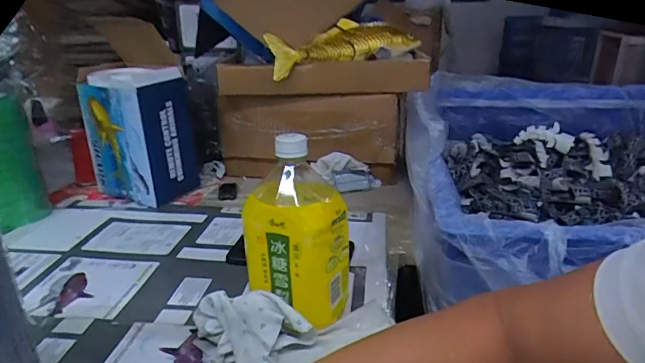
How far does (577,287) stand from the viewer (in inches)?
12.17

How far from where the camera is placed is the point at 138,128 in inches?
28.97

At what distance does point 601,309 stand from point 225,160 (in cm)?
76.1

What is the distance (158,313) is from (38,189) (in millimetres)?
387

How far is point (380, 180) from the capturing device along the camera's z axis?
0.873 metres

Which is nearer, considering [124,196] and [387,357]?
[387,357]

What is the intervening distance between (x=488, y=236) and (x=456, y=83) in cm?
75.7

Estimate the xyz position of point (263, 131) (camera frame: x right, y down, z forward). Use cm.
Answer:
(-11.0, -9.3, 86.4)

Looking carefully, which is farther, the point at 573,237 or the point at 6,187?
the point at 6,187

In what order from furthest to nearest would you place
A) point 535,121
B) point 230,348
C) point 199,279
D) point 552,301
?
1. point 535,121
2. point 199,279
3. point 230,348
4. point 552,301

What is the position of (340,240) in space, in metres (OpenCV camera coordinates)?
(0.018, 0.060, 0.470)

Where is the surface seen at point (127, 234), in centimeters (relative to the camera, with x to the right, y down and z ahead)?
(-29.4, 7.9, 69.4)

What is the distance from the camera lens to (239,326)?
1.445ft

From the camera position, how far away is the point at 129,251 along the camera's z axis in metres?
0.646

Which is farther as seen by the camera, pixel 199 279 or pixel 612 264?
pixel 199 279

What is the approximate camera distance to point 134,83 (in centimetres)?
71.1

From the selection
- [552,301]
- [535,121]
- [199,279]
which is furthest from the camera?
[535,121]

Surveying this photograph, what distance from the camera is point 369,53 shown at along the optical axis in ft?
2.656

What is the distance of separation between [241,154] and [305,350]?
0.534m

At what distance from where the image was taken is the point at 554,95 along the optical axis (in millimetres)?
1167

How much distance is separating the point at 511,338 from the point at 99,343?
15.70 inches

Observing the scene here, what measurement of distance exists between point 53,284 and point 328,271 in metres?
0.369

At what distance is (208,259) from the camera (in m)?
0.623
